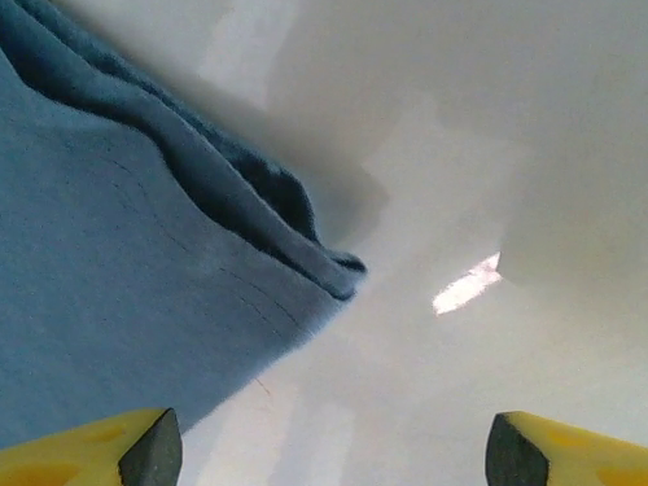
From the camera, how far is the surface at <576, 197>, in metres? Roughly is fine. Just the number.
0.08
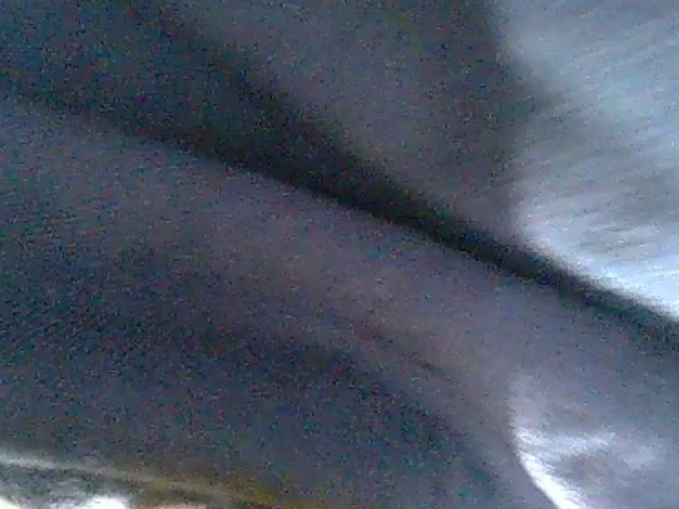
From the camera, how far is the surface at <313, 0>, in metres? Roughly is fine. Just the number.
0.07
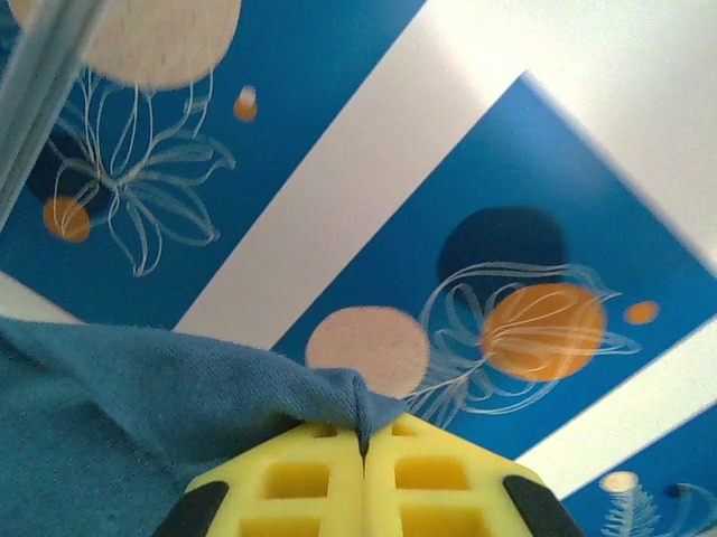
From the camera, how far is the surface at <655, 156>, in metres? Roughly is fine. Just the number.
0.49
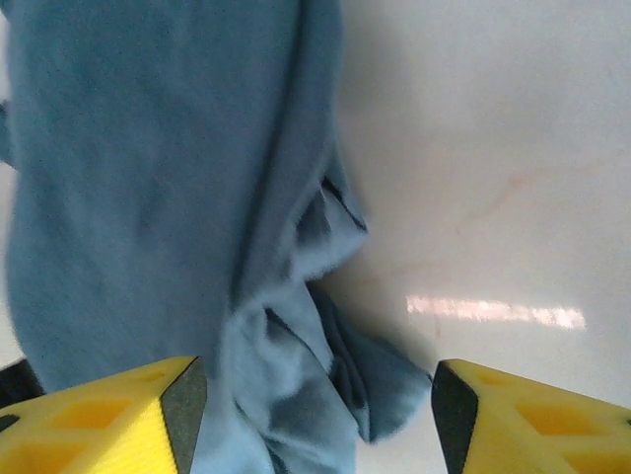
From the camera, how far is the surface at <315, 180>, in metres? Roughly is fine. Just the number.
0.14
